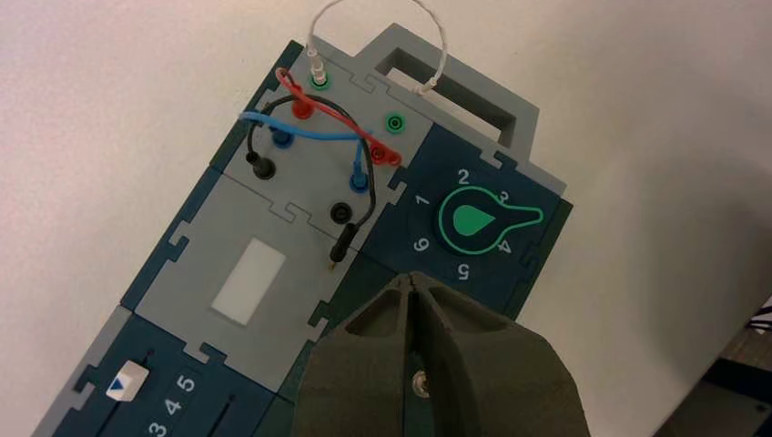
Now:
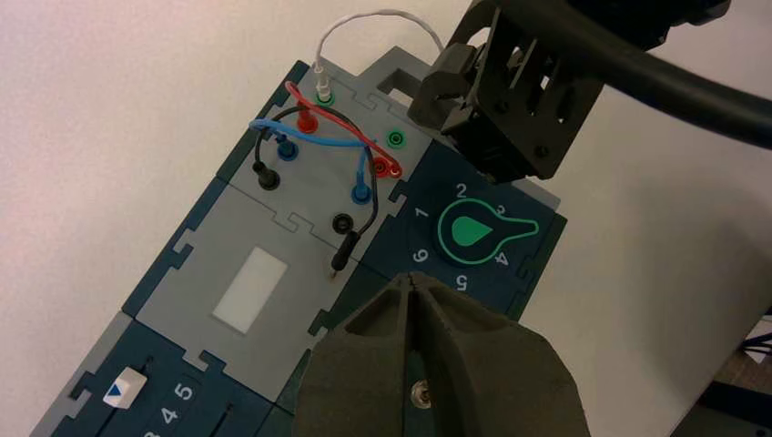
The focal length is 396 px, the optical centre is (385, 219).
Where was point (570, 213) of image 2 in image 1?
[574, 199]
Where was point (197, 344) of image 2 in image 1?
[197, 337]
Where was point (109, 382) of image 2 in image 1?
[111, 376]
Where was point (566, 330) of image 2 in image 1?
[569, 313]
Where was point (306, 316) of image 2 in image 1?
[305, 307]
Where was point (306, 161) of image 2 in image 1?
[302, 148]
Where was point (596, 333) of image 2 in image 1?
[600, 316]
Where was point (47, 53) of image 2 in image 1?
[31, 33]
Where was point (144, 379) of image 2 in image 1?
[146, 372]
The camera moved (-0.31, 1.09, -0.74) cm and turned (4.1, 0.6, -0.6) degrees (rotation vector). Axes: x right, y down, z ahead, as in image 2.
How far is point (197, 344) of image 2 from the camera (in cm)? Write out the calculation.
Same point in image 1: (197, 337)
Lens distortion: small
Without the rotation = (197, 337) rotated by (-4.1, -0.6, 0.6) degrees = (186, 367)
Disparity in y = 367 - 344 = 23 px
Pixels from centre = 367 - 219 = 148 px
Depth = (focal length · move down - pixels from centre · move ahead) / disparity = (396 · 1.09 - 148 · (-0.74)) / 23 = (431.64 - (-109.52)) / 23 = 541.16 / 23 = 23.5 cm
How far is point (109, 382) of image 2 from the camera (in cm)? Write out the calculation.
Same point in image 1: (111, 376)
Lens distortion: small
Without the rotation = (111, 376) rotated by (-4.1, -0.6, 0.6) degrees = (94, 408)
Disparity in y = 408 - 382 = 26 px
Pixels from centre = 408 - 219 = 189 px
Depth = (focal length · move down - pixels from centre · move ahead) / disparity = (396 · 1.09 - 189 · (-0.74)) / 26 = (431.64 - (-139.86)) / 26 = 571.5 / 26 = 22.0 cm
